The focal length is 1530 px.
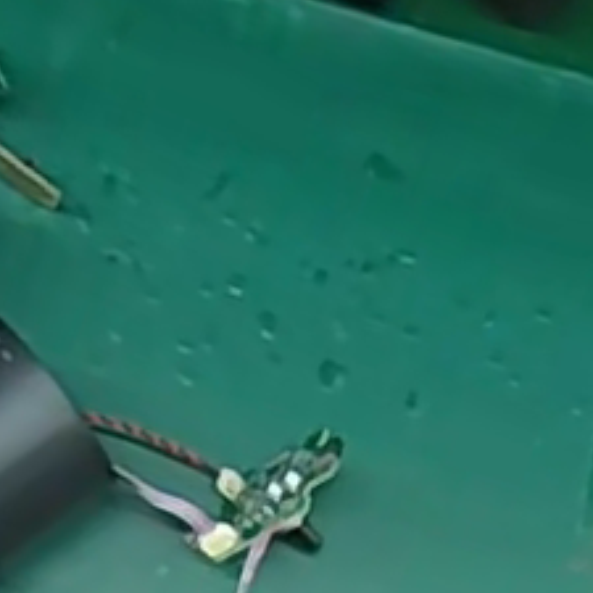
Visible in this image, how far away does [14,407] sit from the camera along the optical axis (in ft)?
1.215

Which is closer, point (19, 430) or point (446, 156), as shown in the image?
point (19, 430)

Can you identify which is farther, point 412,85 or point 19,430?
point 412,85

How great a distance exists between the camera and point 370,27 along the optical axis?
0.477m

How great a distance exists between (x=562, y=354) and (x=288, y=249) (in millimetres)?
84

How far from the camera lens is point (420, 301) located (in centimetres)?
44.7

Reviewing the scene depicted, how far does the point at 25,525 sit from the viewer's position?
1.256 feet

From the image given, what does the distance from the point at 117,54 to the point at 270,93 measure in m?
0.048

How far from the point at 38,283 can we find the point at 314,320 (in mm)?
80

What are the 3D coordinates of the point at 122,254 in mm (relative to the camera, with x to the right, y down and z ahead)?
(-51, -12, 446)

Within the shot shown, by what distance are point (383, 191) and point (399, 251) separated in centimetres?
2.0

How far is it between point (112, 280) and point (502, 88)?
13.0 cm

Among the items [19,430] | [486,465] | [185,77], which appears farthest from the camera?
[185,77]

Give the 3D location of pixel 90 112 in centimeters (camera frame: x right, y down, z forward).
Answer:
(-6.2, -5.5, 46.2)

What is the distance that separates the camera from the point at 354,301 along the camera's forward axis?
44.6 centimetres

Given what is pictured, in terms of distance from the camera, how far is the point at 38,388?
37.4cm

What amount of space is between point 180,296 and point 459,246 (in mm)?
83

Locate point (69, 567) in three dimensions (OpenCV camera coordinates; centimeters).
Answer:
(-6.2, 7.4, 41.0)

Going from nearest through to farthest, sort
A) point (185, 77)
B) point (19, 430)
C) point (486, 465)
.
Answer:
1. point (19, 430)
2. point (486, 465)
3. point (185, 77)

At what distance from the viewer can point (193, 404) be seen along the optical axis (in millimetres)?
430

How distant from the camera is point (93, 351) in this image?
43.3 centimetres

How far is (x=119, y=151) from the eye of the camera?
0.458 m
